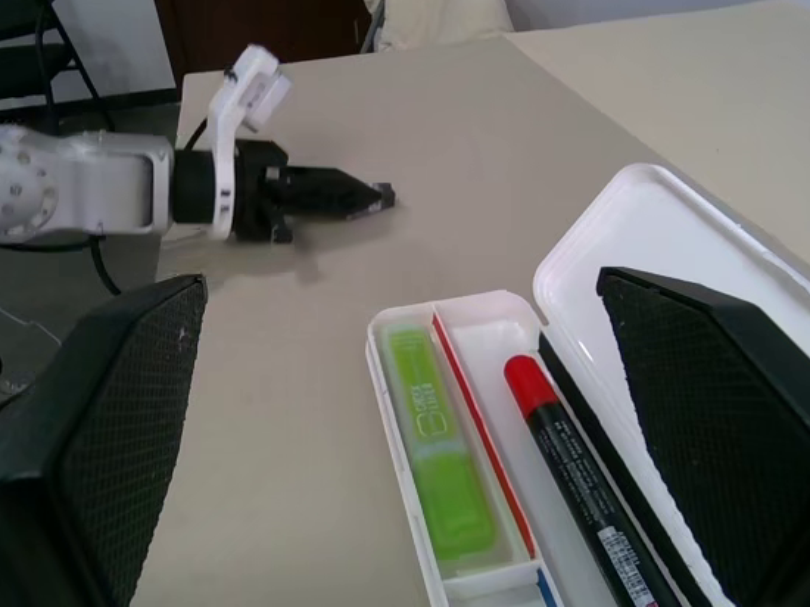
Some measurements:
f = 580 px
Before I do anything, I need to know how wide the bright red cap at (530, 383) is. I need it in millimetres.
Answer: 17 millimetres
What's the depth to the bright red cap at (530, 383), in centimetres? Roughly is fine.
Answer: 27 centimetres
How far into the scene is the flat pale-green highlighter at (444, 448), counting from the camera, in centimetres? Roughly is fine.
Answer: 25 centimetres
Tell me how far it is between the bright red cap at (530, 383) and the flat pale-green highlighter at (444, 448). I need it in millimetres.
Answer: 52 millimetres
